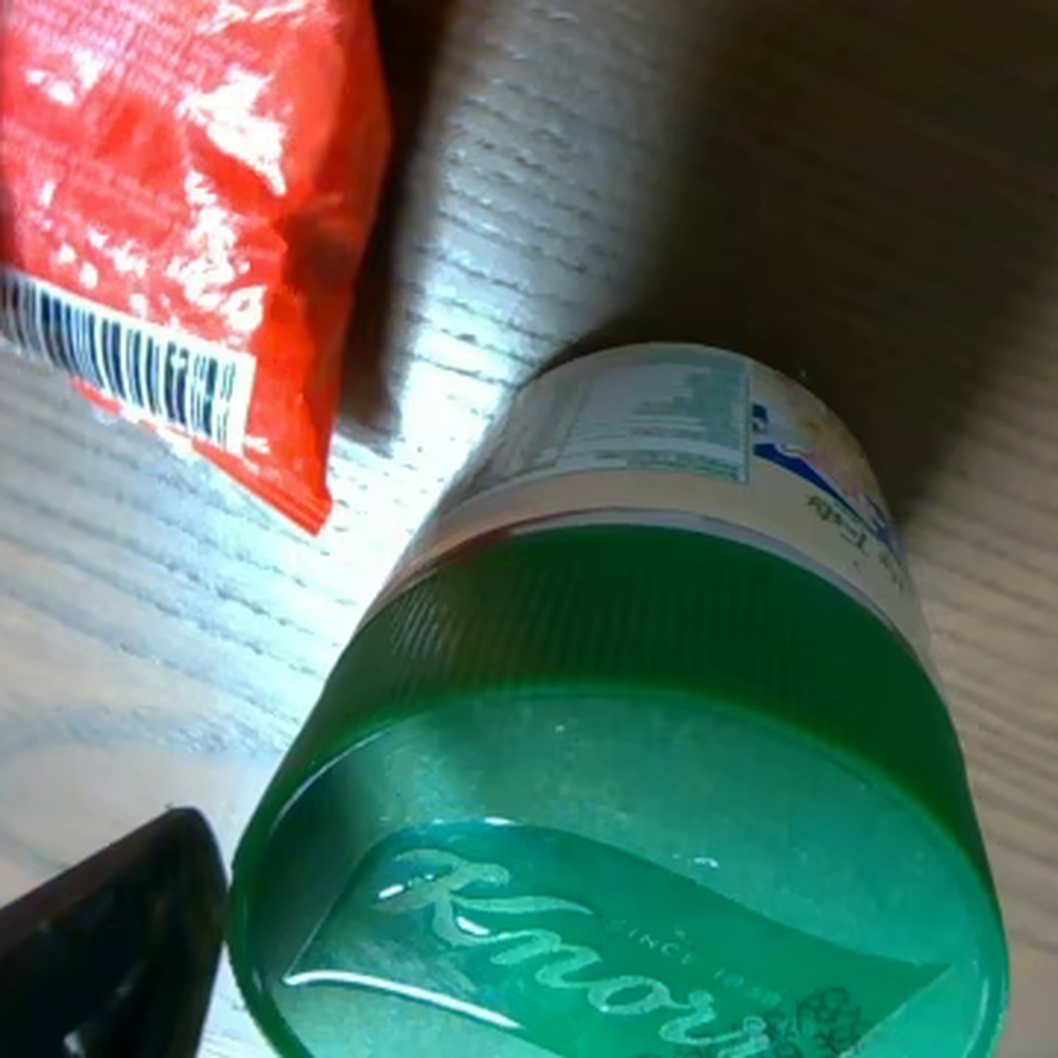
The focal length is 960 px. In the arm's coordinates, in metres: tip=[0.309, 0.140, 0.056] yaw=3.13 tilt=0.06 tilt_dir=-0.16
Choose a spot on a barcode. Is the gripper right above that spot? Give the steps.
Barcode: at (154, 368)
Where the gripper would land: (662, 875)
Gap right in the image: about -0.066 m
Gap up in the image: about 0.040 m
Image right, in the arm's axes = (cos(yaw), sin(yaw)) = (cos(3.13), sin(3.13)) = (-1.000, 0.012)
Image up, in the arm's axes = (-sin(yaw), cos(yaw)) = (-0.012, -1.000)
Move = gap right * image right + gap up * image up = -0.066 * (-1.000, 0.012) + 0.040 * (-0.012, -1.000) = (0.066, -0.041) m
Target = tip + move = (0.309, 0.140) + (0.066, -0.041) = (0.375, 0.099) m
Length of the move = sqrt(0.066^2 + (-0.041)^2) = 0.078 m
Lined up (within 0.02 m)? 0.078 >= 0.02, so no
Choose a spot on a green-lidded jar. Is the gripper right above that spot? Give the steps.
Green-lidded jar: at (609, 850)
Where the gripper would land: (662, 875)
Gap right in the image: about -0.003 m
Gap up in the image: about 0.018 m
Image right, in the arm's axes = (cos(yaw), sin(yaw)) = (cos(3.13), sin(3.13)) = (-1.000, 0.012)
Image up, in the arm's axes = (-sin(yaw), cos(yaw)) = (-0.012, -1.000)
Move = gap right * image right + gap up * image up = -0.003 * (-1.000, 0.012) + 0.018 * (-0.012, -1.000) = (0.003, -0.018) m
Target = tip + move = (0.309, 0.140) + (0.003, -0.018) = (0.312, 0.122) m
Length of the move = sqrt(0.003^2 + (-0.018)^2) = 0.018 m
Lined up (within 0.02 m)? 0.018 < 0.02, so yes
